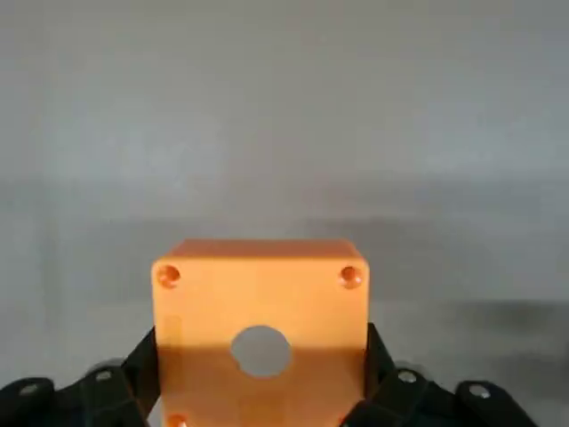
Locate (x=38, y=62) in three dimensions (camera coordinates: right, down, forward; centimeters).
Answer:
(-22.4, -14.1, 31.0)

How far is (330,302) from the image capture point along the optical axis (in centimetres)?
12.1

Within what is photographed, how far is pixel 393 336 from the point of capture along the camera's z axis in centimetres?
34.4

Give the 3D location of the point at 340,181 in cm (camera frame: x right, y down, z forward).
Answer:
(5.1, -3.4, 32.4)

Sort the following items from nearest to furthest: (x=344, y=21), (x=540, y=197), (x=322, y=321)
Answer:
(x=322, y=321) → (x=344, y=21) → (x=540, y=197)

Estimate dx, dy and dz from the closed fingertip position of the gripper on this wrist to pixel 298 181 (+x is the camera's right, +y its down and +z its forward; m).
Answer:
(0.020, -0.086, 0.168)

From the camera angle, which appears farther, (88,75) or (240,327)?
(88,75)

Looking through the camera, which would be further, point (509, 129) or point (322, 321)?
point (509, 129)

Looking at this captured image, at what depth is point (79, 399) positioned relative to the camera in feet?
0.313

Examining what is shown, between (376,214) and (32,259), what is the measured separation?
0.337 metres

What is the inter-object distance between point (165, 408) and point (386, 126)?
282 mm

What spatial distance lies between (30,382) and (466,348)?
1.204 feet

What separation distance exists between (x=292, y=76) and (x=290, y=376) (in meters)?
0.264

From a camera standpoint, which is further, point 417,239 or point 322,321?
point 417,239

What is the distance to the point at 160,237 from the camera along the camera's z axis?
1.086ft

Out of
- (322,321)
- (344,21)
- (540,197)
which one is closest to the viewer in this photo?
(322,321)

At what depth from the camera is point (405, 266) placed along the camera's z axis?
33.4 centimetres

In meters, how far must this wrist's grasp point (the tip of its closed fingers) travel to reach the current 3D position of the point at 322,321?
0.043

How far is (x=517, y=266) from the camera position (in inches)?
13.20

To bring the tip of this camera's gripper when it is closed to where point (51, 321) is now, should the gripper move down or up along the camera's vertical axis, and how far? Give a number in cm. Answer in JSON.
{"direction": "down", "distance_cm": 5.3}

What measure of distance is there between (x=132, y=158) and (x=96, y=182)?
4.2cm

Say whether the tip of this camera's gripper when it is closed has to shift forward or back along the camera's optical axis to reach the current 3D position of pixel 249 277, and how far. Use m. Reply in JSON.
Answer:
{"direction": "back", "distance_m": 0.037}

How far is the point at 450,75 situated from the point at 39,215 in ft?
1.335

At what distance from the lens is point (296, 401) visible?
0.408 ft

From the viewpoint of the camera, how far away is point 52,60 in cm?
31.0

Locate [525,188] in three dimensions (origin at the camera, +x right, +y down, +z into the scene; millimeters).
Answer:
(228, -29, 325)

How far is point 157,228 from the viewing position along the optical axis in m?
0.330
